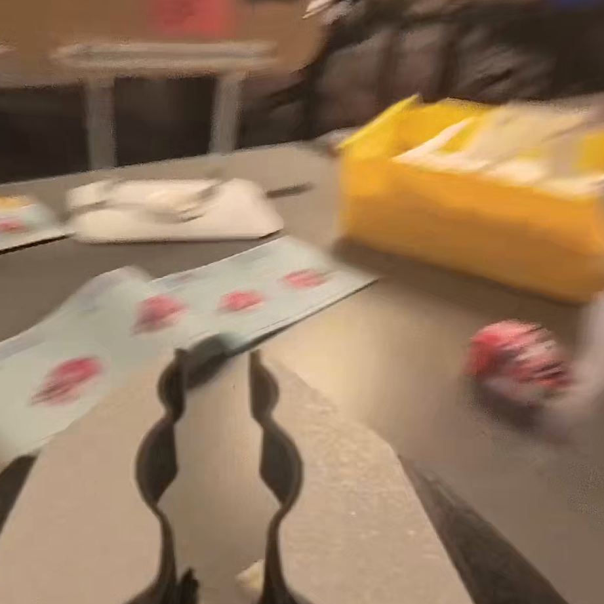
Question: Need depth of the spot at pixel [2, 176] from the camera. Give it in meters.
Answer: Approx. 2.522 meters

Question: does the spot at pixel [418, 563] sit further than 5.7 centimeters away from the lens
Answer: Yes

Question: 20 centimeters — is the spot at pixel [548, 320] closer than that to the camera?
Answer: No

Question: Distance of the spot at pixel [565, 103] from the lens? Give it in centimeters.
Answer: Approx. 139.9 centimeters

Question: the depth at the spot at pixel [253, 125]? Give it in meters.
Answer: Approx. 3.588 meters

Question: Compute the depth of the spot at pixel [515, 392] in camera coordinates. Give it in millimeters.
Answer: Approx. 446 millimeters

